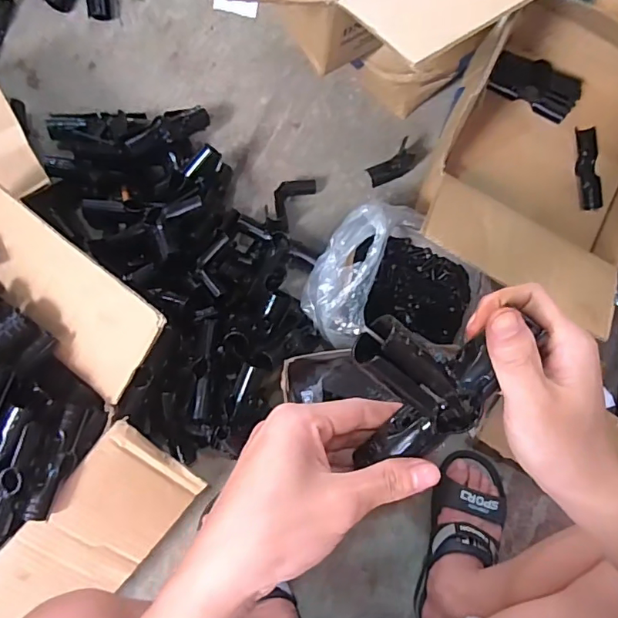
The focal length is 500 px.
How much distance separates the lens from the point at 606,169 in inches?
30.83

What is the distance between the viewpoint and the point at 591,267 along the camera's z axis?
62.4 cm

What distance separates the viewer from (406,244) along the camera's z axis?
73.3 centimetres

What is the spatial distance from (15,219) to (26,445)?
0.769 ft

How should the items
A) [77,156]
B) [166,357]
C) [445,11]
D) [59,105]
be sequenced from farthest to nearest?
1. [59,105]
2. [77,156]
3. [166,357]
4. [445,11]

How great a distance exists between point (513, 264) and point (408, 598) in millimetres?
489

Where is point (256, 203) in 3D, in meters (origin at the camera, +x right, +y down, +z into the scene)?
(-0.074, -0.155, 0.785)

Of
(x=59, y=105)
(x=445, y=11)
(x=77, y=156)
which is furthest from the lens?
(x=59, y=105)

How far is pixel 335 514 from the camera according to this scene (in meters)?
0.241

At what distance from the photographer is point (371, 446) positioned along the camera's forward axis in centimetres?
29.2

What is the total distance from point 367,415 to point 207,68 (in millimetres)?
719

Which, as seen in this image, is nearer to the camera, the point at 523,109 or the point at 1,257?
the point at 1,257

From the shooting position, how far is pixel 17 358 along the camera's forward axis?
543 mm

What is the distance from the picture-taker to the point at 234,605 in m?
0.223

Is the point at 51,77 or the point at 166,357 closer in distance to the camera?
the point at 166,357

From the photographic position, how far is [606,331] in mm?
573

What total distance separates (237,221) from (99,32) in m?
0.372

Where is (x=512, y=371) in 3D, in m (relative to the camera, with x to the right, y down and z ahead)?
(0.109, 0.034, 0.256)

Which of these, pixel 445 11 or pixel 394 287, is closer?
pixel 445 11

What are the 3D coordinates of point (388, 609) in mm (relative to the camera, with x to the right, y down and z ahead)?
(115, 432, 675)

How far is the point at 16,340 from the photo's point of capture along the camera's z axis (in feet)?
1.785

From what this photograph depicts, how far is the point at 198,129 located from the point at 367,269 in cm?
33.9

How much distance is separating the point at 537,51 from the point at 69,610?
3.018 feet
